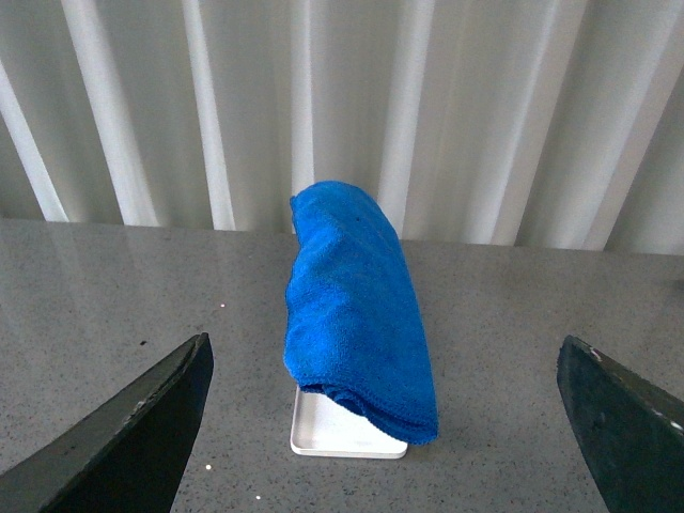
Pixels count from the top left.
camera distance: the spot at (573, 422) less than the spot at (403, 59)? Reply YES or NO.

YES

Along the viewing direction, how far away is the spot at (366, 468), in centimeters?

The spot at (366, 468) lies at roughly 37.4cm from the camera.

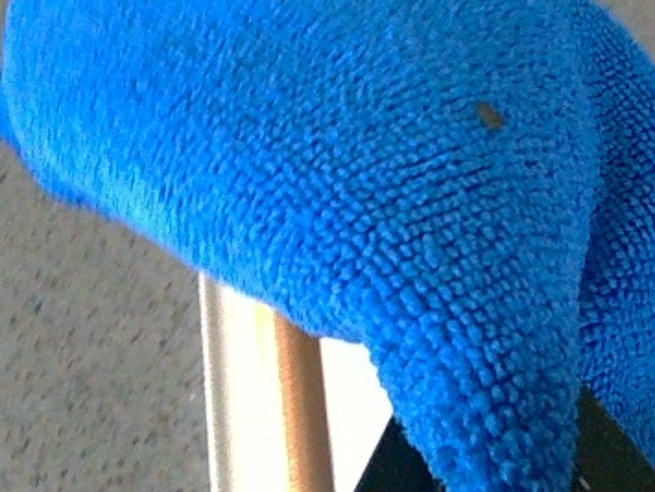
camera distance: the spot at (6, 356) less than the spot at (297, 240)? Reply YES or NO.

NO

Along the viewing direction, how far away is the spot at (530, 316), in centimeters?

The spot at (530, 316) lies at roughly 7.2cm from the camera.

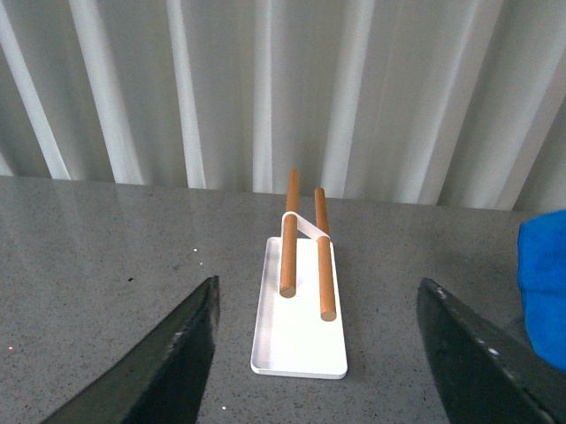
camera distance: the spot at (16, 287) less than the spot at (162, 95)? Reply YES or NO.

YES

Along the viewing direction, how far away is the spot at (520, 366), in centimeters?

The spot at (520, 366) lies at roughly 6.6cm from the camera.

